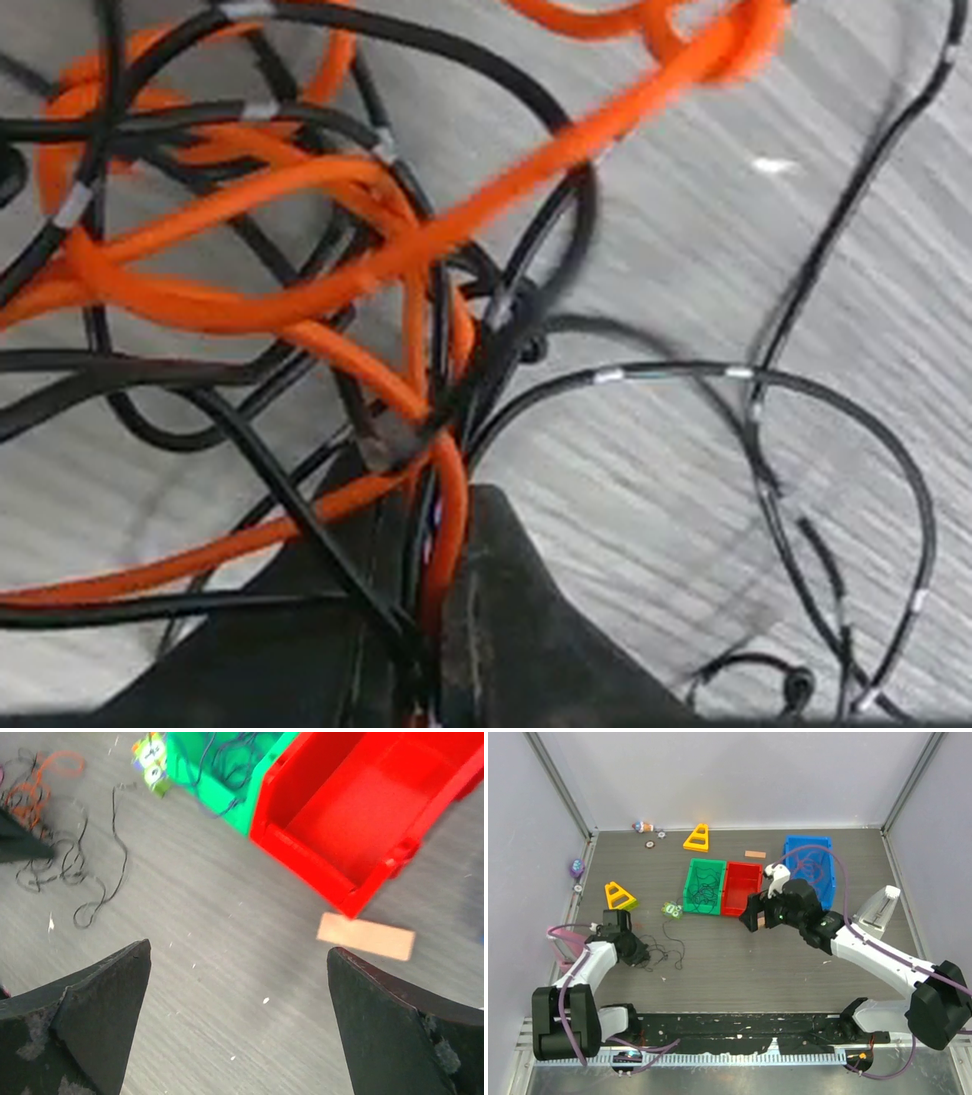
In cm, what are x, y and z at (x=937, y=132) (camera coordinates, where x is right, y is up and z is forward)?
(4.7, 2.4, 15.0)

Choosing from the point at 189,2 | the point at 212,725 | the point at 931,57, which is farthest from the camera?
the point at 931,57

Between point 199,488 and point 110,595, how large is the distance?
0.01m

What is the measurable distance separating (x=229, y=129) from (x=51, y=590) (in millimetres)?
54

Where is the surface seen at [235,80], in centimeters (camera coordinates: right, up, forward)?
(-2.2, 2.5, 12.2)

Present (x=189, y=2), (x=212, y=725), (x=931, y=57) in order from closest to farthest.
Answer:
(x=212, y=725) < (x=189, y=2) < (x=931, y=57)

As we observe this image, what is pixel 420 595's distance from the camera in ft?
0.34

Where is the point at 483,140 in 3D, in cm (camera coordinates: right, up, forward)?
(0.0, 2.1, 13.3)

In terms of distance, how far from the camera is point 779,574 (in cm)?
18.3

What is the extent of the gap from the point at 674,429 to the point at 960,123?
0.04 meters

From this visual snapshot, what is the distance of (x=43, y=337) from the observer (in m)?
0.13

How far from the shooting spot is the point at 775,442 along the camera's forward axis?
0.553 feet

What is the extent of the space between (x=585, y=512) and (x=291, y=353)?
44mm

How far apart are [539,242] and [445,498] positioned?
1.10 inches

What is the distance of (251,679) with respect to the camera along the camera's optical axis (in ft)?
0.28

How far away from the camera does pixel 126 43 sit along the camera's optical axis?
0.11m

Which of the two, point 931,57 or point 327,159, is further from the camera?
point 931,57

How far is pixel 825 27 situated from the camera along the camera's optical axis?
0.453 ft

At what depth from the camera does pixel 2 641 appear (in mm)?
150

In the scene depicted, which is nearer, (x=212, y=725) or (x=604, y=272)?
(x=212, y=725)

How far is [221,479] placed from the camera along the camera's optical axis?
14.8 centimetres

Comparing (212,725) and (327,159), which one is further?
(327,159)

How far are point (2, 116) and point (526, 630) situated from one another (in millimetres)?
60
